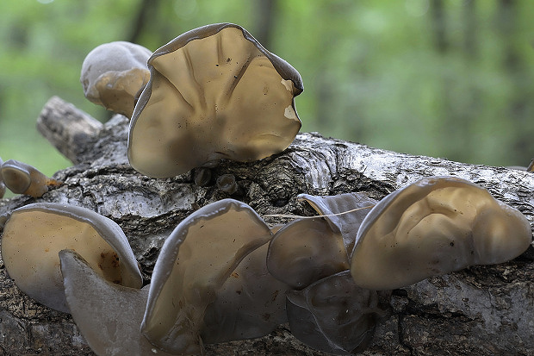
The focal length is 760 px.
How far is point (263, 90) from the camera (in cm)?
23.4
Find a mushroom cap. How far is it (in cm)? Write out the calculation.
Pixel: (213, 103)
Edges: (128, 140), (294, 68)
Size in the image = sqrt((294 - 128)^2 + (140 - 68)^2) = 181 px
Physical size ≈ 5.5 cm
Depth = focal length * physical size / size in the image = 760 * 5.5 / 181 = 23.1 cm
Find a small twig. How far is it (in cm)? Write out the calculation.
Pixel: (314, 216)
Edges: (263, 216), (375, 204)
Size in the image = sqrt((375 - 263)^2 + (216 - 204)^2) = 113 px
Physical size ≈ 3.2 cm
Depth = focal length * physical size / size in the image = 760 * 3.2 / 113 = 21.5 cm
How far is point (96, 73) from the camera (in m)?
0.273
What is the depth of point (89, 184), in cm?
26.5
